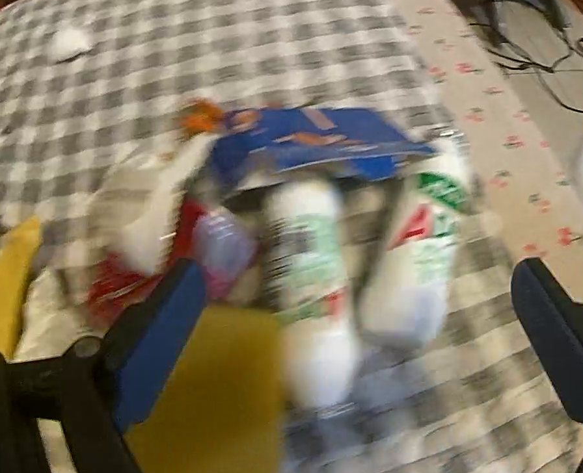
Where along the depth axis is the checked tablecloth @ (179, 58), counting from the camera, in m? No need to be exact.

0.28

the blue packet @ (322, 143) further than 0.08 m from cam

yes

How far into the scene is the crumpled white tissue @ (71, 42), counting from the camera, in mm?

276

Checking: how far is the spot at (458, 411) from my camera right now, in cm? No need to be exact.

17

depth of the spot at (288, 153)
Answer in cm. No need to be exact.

18

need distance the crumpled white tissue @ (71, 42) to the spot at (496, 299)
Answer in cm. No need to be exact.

36

